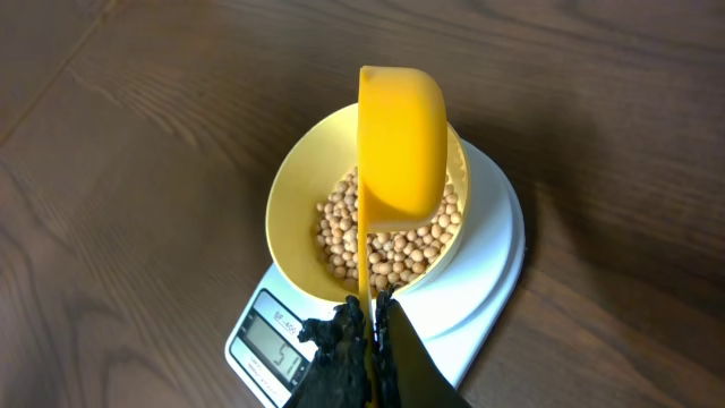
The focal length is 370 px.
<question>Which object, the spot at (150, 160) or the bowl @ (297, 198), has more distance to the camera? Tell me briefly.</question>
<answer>The spot at (150, 160) lies farther out.</answer>
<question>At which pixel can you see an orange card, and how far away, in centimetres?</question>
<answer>No orange card in view, so I can't say.</answer>
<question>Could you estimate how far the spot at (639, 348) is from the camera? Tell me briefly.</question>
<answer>Roughly 18.8 cm.</answer>
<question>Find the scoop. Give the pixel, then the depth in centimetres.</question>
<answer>(399, 143), 11.0 cm</answer>
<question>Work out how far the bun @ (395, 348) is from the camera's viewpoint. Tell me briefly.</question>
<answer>I can't spot any bun.</answer>
